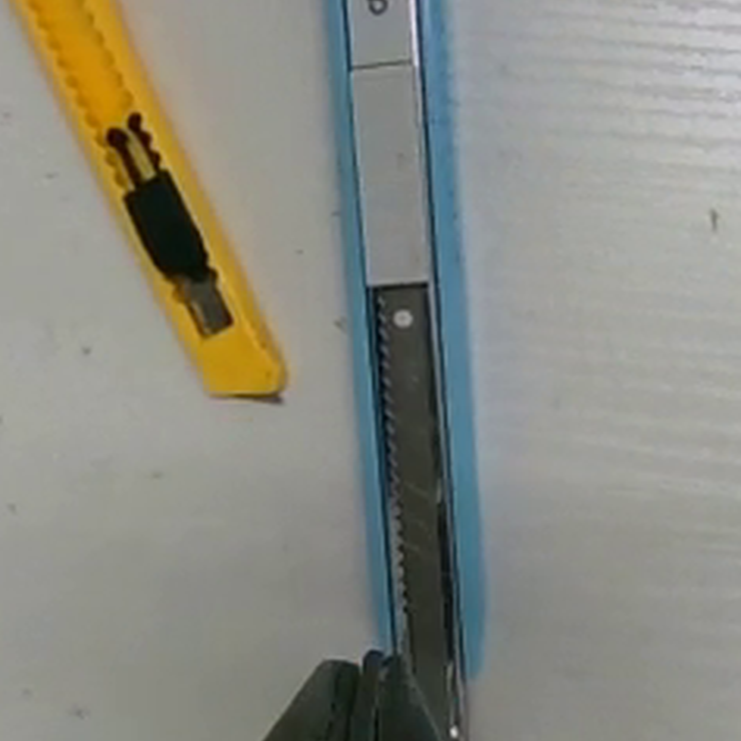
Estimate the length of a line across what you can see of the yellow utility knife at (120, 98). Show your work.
Real span ≈ 1.4 cm
Edges: (74, 121), (150, 84)
Span in pixels = √((150 - 74)² + (121 - 84)²) = 85 px
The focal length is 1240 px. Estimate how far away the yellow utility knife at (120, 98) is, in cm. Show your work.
Distance from the camera = focal length · real span / span in pixels = 1240 · 1.4 / 85 = 20.4 cm
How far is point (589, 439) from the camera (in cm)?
19.5
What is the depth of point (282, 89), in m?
0.20
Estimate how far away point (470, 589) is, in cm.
20.1
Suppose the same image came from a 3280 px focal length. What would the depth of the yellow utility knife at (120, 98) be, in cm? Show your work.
Distance from the camera = focal length · real span / span in pixels = 3280 · 1.4 / 85 = 54.0 cm
